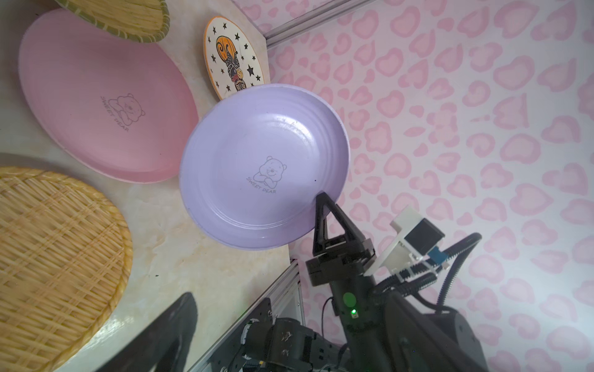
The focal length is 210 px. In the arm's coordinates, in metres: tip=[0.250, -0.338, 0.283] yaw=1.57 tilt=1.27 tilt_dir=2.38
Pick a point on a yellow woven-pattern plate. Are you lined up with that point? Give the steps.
Yellow woven-pattern plate: at (65, 233)
Where the gripper would land, going straight down: (41, 276)
Gap right in the image ≈ 0.008 m
Gap up in the image ≈ 0.039 m
Image right, in the arm's axes = (cos(yaw), sin(yaw)) = (cos(1.57), sin(1.57)) = (0.001, 1.000)
Image up, in the arm's axes = (-sin(yaw), cos(yaw)) = (-1.000, 0.001)
Move = gap right · image right + gap up · image up = 0.008 · (0.001, 1.000) + 0.039 · (-1.000, 0.001) = (-0.039, 0.008) m
New position = tip + move = (0.250, -0.338) + (-0.039, 0.008) = (0.211, -0.330) m
Length of the move = √((-0.039)² + 0.008²) = 0.040 m
Lined up (within 0.02 m)? 0.040 ≥ 0.02, so no
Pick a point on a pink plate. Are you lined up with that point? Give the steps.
Pink plate: at (108, 95)
Where the gripper would land, going straight down: (41, 276)
Gap right in the image ≈ 0.012 m
Gap up in the image ≈ 0.202 m
Image right, in the arm's axes = (cos(yaw), sin(yaw)) = (cos(1.57), sin(1.57)) = (0.001, 1.000)
Image up, in the arm's axes = (-sin(yaw), cos(yaw)) = (-1.000, 0.001)
Move = gap right · image right + gap up · image up = 0.012 · (0.001, 1.000) + 0.202 · (-1.000, 0.001) = (-0.202, 0.012) m
New position = tip + move = (0.250, -0.338) + (-0.202, 0.012) = (0.048, -0.326) m
Length of the move = √((-0.202)² + 0.012²) = 0.202 m
Lined up (within 0.02 m)? 0.202 ≥ 0.02, so no
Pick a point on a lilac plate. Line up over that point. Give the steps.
Lilac plate: at (267, 152)
Where the gripper would land, going straight down: (41, 276)
Gap right in the image ≈ 0.098 m
Gap up in the image ≈ 0.126 m
Image right, in the arm's axes = (cos(yaw), sin(yaw)) = (cos(1.57), sin(1.57)) = (0.001, 1.000)
Image up, in the arm's axes = (-sin(yaw), cos(yaw)) = (-1.000, 0.001)
Move = gap right · image right + gap up · image up = 0.098 · (0.001, 1.000) + 0.126 · (-1.000, 0.001) = (-0.126, 0.098) m
New position = tip + move = (0.250, -0.338) + (-0.126, 0.098) = (0.124, -0.240) m
Length of the move = √((-0.126)² + 0.098²) = 0.160 m
Lined up to begin with (within 0.02 m)? 0.160 ≥ 0.02, so no
